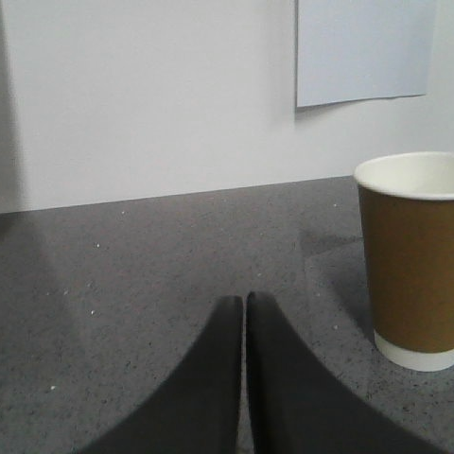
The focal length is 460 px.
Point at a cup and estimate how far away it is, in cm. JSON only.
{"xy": [427, 202], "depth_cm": 25.9}
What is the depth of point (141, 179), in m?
0.678
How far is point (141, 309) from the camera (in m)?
0.410
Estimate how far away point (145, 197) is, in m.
0.692
